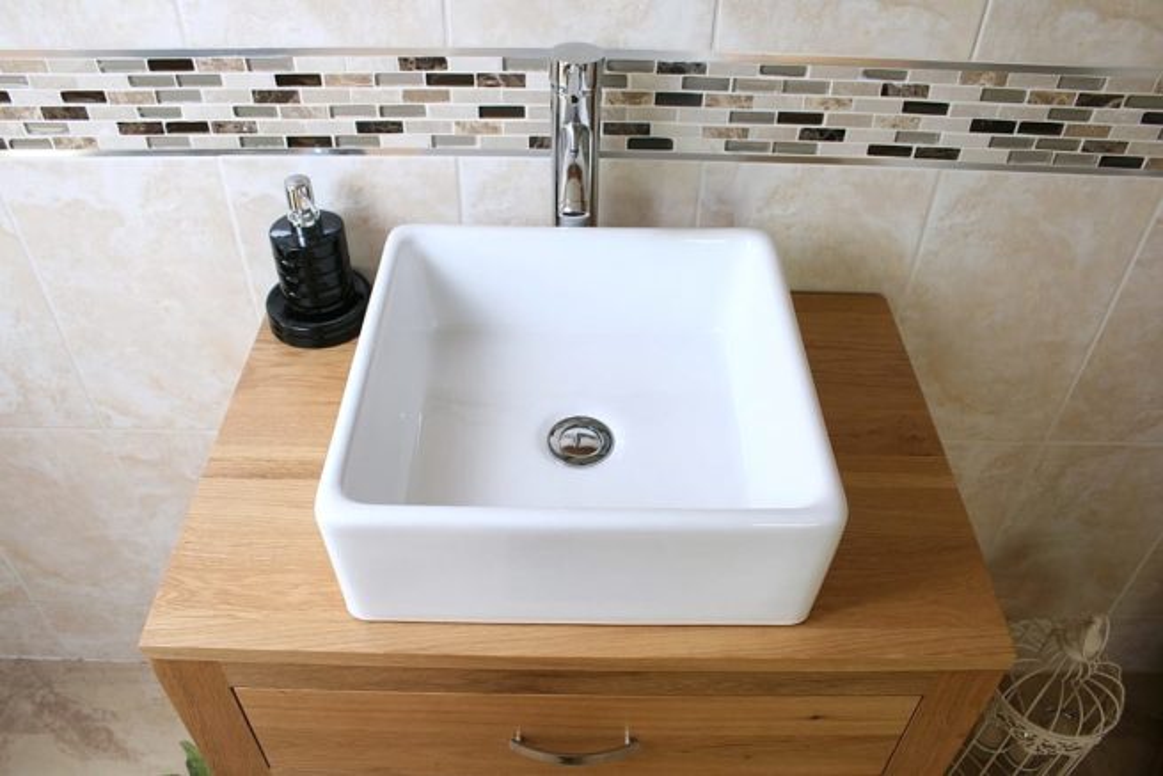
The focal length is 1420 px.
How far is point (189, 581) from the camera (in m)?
1.150
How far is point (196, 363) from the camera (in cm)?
153.2
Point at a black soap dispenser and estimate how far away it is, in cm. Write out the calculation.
Pixel: (313, 276)
Edges: (299, 176), (324, 347)
Size in the image = √((324 - 299)² + (347 - 176)²) = 173 px
True size ≈ 16.0 cm
Distance from the camera = focal length × true size / size in the image = 1420 × 16.0 / 173 = 131.3 cm
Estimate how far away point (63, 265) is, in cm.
144.3
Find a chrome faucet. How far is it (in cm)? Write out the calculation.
Pixel: (576, 132)
Edges: (576, 43), (576, 224)
Size in the image = 224 - 43 = 181 px
True size ≈ 15.7 cm
Distance from the camera = focal length × true size / size in the image = 1420 × 15.7 / 181 = 123.2 cm
